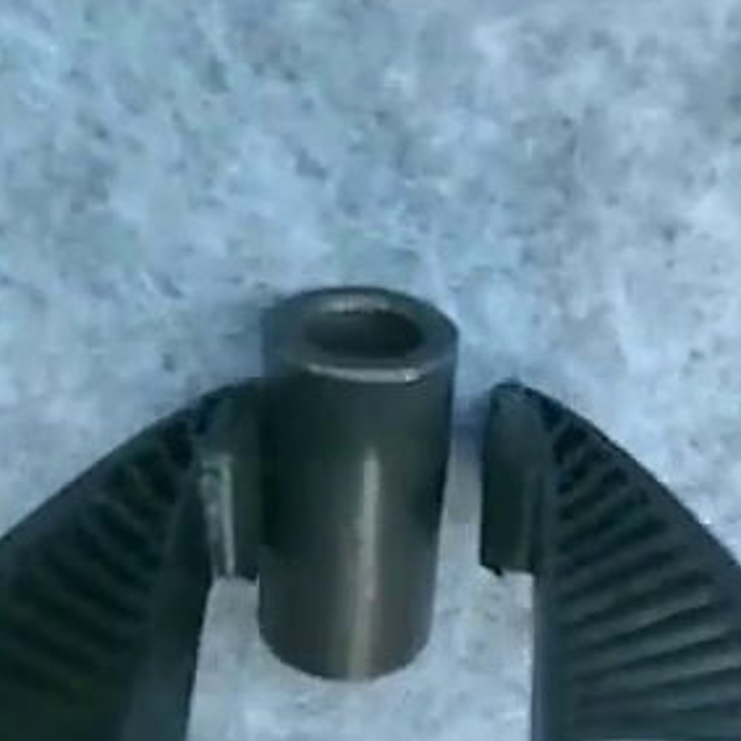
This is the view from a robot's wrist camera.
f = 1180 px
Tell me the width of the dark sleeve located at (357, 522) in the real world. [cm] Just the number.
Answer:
2.2
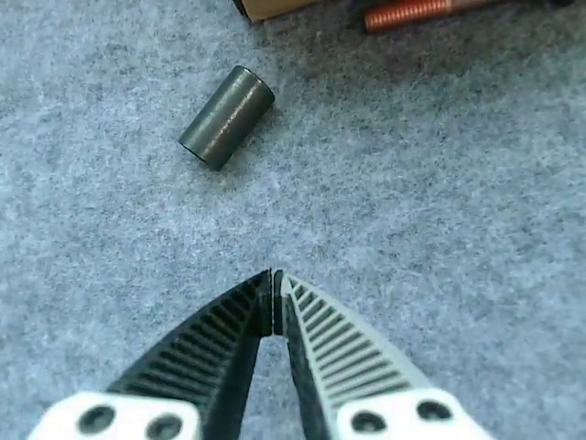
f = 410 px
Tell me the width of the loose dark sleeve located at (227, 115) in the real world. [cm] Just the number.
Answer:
1.7
